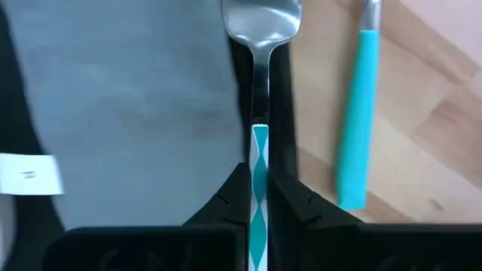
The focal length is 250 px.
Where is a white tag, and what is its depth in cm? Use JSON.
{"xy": [27, 175], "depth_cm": 15.4}
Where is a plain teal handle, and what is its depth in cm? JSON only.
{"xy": [355, 113], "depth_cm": 14.5}
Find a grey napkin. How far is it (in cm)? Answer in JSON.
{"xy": [129, 98], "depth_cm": 14.4}
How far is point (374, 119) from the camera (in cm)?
15.7
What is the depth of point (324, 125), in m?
0.159
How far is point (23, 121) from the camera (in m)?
0.154
